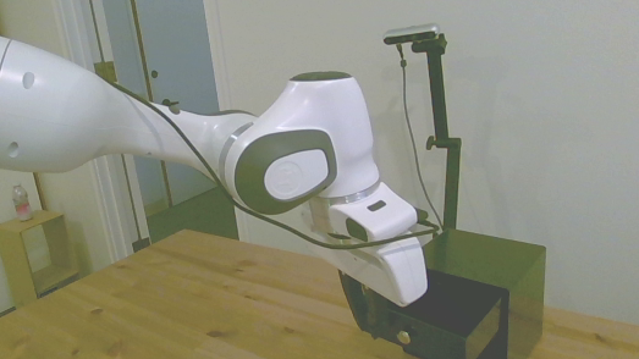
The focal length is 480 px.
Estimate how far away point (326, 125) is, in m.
0.50
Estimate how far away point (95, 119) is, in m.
0.42
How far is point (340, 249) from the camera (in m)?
0.60
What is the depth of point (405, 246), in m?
0.51
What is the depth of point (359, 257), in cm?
56.2
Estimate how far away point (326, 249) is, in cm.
63.0
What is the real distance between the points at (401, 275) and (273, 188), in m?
0.16
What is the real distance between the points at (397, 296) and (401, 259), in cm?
4.6
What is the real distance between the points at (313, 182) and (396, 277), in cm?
13.4
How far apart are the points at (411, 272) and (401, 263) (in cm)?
1.7
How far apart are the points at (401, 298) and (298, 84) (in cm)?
25.1
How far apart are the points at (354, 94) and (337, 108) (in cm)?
2.5
